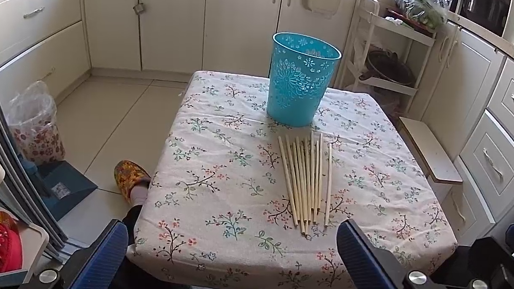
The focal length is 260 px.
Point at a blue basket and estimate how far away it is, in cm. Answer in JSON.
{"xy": [304, 62], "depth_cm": 40.4}
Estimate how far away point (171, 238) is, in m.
0.290
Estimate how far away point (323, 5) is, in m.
0.976
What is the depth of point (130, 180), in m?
0.814
